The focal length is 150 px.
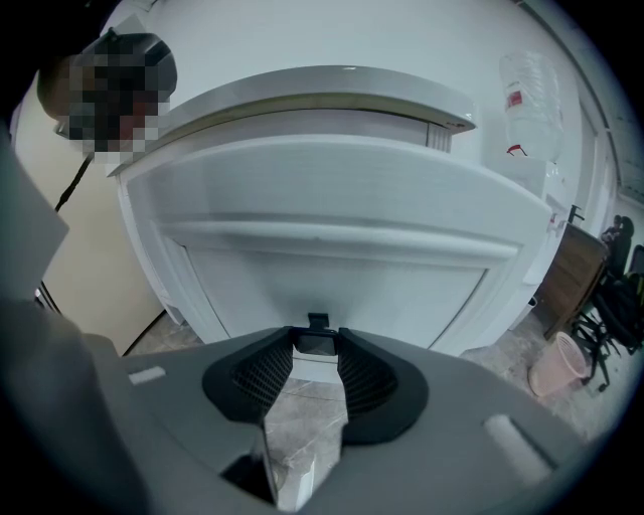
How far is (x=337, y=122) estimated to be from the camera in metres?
0.179

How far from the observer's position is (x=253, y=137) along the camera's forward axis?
0.196 meters

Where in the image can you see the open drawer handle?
[315,343]

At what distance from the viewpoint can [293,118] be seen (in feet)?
0.586

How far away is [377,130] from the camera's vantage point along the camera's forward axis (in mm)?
181

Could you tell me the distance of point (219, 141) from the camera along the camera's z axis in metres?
0.199

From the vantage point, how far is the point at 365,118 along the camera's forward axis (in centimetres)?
17.2
